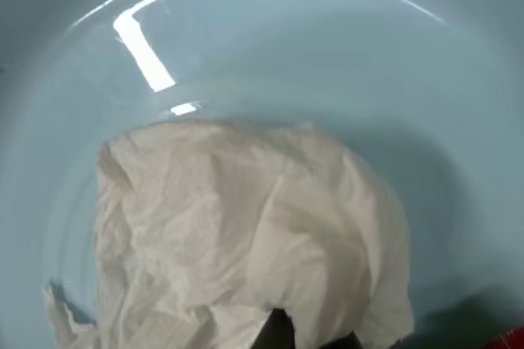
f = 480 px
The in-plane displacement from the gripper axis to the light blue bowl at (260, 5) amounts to 10mm to the left and 57mm up.
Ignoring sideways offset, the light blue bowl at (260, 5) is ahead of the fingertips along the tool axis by 31mm.
